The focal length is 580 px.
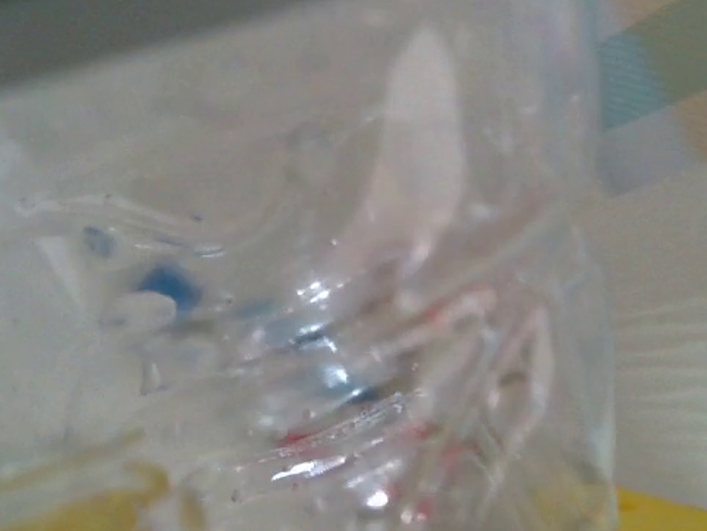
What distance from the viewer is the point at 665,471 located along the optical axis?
288mm

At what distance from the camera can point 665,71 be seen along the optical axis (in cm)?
54.4

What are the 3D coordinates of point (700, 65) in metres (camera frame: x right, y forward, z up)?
(0.315, 0.526, 0.181)

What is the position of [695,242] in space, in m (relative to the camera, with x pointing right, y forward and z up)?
(0.169, 0.284, 0.011)

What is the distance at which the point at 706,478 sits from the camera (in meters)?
0.271

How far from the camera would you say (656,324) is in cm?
28.6

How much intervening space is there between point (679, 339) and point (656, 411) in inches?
1.52

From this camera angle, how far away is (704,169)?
0.315 metres

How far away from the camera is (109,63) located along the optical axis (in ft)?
1.083

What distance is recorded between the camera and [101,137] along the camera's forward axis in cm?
32.7

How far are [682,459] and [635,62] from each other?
412 millimetres

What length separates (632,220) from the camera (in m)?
0.328

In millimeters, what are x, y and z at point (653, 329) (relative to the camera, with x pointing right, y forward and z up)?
(150, 287, -32)

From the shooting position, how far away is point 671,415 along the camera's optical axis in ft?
0.909

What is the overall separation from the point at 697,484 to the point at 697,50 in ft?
1.346
